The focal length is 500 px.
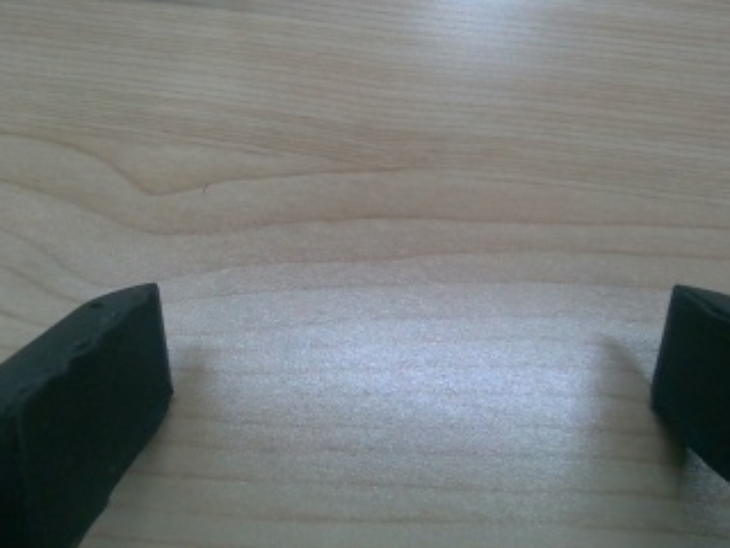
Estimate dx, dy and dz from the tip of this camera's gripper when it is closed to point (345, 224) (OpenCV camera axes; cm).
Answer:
(-1.4, -1.8, 0.2)

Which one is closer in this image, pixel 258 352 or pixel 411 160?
pixel 258 352

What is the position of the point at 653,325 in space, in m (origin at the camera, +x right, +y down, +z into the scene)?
(0.061, 0.011, 0.104)

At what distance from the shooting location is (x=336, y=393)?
0.10 m

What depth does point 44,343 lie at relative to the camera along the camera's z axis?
0.212 feet

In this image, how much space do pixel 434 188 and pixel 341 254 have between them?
2.8 centimetres

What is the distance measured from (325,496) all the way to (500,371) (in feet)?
0.14

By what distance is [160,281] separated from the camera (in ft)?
0.35

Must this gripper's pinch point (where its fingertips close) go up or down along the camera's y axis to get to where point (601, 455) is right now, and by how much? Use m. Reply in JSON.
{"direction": "down", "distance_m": 0.028}

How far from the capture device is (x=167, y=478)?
0.09 m

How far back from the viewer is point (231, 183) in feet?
0.39

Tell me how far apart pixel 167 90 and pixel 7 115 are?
0.04 metres

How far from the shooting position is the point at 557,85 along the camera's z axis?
133 mm

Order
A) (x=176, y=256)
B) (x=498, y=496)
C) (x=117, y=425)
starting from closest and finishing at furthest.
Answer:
1. (x=117, y=425)
2. (x=498, y=496)
3. (x=176, y=256)

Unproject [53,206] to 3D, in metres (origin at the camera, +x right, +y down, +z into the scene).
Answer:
(-0.073, -0.016, 0.116)

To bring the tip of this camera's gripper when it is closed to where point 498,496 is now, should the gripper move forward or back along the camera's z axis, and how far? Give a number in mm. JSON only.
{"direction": "back", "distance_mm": 23}

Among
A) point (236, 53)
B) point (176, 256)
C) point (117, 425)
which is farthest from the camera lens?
point (236, 53)

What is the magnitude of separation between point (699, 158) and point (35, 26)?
0.611 feet

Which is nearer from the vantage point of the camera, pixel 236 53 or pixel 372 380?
pixel 372 380

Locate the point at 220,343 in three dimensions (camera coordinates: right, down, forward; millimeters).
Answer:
(-30, 14, 102)

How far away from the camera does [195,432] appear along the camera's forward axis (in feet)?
0.31

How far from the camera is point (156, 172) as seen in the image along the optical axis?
12.0 cm

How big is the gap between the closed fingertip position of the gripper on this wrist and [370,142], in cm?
4.2

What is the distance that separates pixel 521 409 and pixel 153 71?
127 millimetres

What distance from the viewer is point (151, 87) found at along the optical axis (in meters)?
0.13

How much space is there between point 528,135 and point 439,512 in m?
0.09
